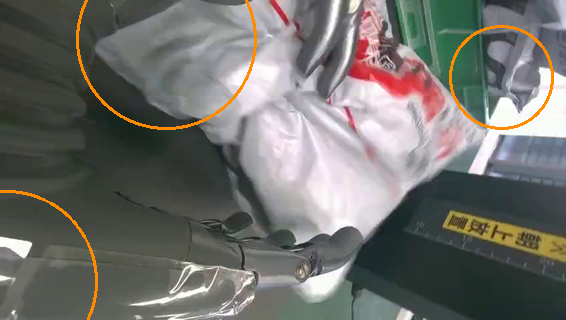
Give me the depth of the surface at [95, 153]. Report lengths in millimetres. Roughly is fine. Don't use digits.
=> One hundred seventy-four millimetres.
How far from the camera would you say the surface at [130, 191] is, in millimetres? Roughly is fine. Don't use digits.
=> One hundred ninety-two millimetres.
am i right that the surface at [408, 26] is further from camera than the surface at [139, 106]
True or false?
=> True.
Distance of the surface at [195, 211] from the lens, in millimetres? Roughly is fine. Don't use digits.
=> Two hundred twenty-five millimetres.
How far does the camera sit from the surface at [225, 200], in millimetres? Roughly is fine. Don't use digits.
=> Two hundred forty millimetres.
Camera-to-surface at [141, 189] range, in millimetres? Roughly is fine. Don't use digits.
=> One hundred ninety-six millimetres.
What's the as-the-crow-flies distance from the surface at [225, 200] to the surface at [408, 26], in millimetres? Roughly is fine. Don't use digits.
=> Two hundred eighty-six millimetres.
